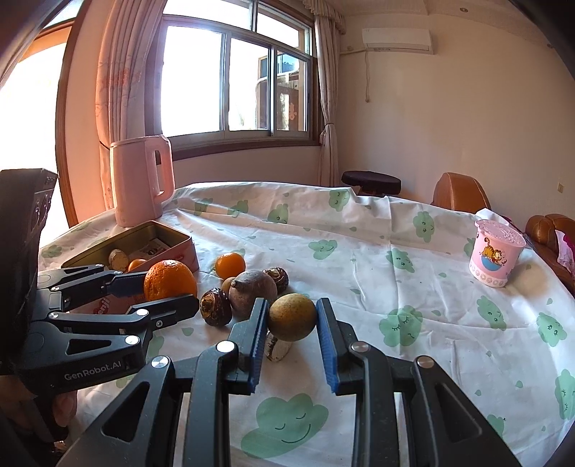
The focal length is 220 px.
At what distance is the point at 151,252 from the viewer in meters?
0.325

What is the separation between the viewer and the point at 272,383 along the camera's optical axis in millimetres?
150

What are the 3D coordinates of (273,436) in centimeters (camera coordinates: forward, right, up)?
(11.0, -1.1, -12.9)

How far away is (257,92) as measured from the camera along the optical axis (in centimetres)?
151.0

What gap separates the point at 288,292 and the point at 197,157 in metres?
1.312

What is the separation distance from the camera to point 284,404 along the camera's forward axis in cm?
13.3

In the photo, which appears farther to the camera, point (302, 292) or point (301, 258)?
point (301, 258)

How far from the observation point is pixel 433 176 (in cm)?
185.4

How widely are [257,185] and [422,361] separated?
469mm

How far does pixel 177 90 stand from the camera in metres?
1.004

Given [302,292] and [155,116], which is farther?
[155,116]

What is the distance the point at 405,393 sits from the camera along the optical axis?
0.059 m

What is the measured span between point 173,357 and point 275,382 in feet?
0.314

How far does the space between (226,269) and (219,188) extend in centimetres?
30.3

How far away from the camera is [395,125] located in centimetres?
189.3

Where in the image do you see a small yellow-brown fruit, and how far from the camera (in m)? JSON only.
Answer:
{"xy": [291, 315], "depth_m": 0.105}

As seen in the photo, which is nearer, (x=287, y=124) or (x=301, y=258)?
(x=301, y=258)

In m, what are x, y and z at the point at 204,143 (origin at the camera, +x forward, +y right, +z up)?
(1.289, -0.574, 0.704)
